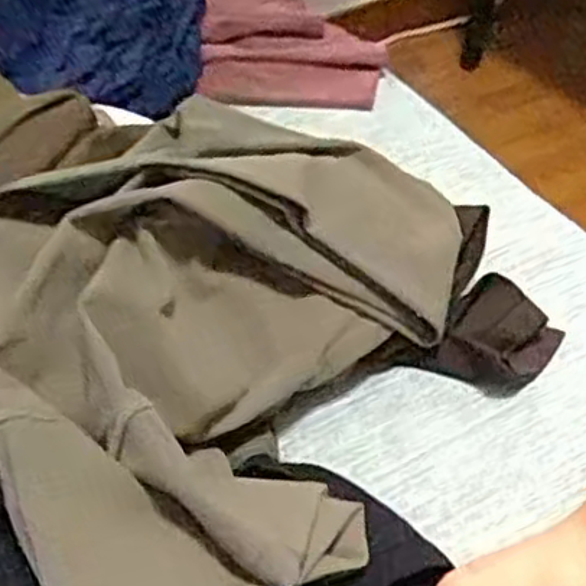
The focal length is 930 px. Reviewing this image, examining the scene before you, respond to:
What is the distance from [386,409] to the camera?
573 millimetres

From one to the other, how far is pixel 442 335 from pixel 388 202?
0.301 ft

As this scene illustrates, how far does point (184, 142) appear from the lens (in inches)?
22.51

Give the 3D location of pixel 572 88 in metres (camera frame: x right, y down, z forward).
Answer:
(0.485, -0.355, 1.595)

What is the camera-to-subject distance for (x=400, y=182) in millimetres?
623

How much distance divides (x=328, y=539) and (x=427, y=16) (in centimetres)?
155.1

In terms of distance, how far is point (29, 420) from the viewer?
0.443 m

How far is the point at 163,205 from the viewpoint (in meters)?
0.499

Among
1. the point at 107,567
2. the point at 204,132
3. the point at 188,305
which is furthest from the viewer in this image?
the point at 204,132

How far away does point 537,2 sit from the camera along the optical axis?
1.776m

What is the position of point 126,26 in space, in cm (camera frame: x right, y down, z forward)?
(-13.7, -22.4, 84.3)

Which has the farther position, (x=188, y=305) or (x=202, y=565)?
(x=188, y=305)

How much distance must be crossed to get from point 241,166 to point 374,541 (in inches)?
8.54

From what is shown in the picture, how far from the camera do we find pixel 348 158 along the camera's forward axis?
1.969 ft

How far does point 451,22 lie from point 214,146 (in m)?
1.387

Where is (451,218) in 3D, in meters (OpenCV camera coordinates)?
(0.108, -0.051, 0.631)

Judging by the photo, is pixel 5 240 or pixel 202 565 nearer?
pixel 202 565

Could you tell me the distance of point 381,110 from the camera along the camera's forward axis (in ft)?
2.694

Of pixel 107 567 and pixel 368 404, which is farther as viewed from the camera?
pixel 368 404

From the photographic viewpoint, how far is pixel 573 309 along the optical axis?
2.019ft

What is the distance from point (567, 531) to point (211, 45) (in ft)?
1.999

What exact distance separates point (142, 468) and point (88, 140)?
8.35 inches

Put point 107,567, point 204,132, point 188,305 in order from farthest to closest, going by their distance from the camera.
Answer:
1. point 204,132
2. point 188,305
3. point 107,567
